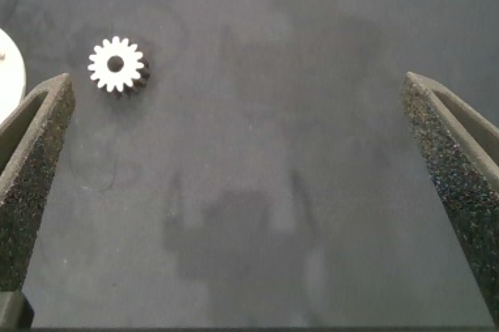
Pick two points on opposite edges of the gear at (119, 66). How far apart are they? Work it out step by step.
Actual size: about 4.7 cm
Endpoints: (97, 82), (140, 52)
Size in the image = sqrt((140 - 97)^2 + (82 - 52)^2) = 52 px
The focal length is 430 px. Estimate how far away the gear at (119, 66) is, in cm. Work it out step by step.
Distance = focal length * actual size / size in the image = 430 * 4.7 / 52 = 38.9 cm
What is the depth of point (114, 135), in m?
0.396
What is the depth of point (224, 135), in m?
0.387
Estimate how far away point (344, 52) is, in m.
0.390
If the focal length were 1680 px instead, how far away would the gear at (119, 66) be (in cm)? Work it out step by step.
Distance = focal length * actual size / size in the image = 1680 * 4.7 / 52 = 151.8 cm
